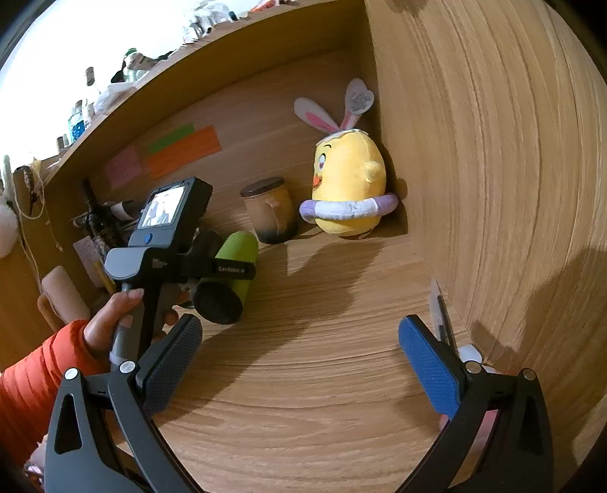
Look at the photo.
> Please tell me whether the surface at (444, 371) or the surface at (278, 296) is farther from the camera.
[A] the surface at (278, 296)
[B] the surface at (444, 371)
[A] the surface at (278, 296)
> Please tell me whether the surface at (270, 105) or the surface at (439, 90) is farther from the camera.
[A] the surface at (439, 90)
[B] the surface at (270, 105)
[B] the surface at (270, 105)
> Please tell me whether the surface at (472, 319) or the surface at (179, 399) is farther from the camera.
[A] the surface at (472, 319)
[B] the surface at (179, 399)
[B] the surface at (179, 399)
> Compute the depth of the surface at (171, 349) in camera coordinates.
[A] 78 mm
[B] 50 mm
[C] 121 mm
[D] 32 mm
[A] 78 mm
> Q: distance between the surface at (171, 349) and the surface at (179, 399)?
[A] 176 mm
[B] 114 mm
[A] 176 mm
